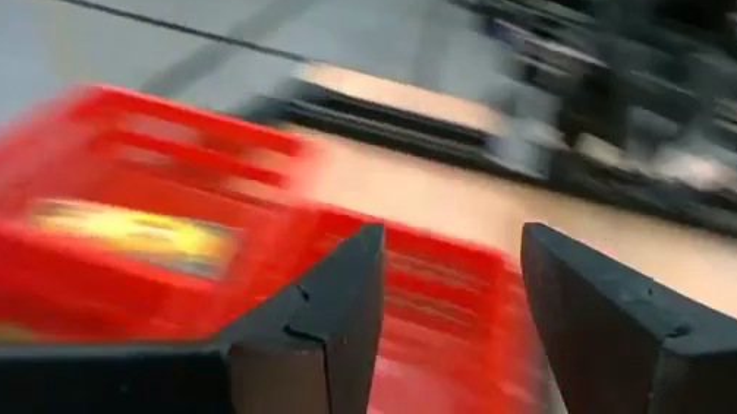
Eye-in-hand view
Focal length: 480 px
**Question:** how far left-right is the yellow packet seen at (135, 236) relative to the hand
Tell me briefly.
**Answer:** 14 cm left to line up with the yellow packet seen at (135, 236).

**Question:** Looking at this photo, what's the depth of the yellow packet seen at (135, 236)? Tell me briefly.
**Answer:** Its depth is about 21 cm.

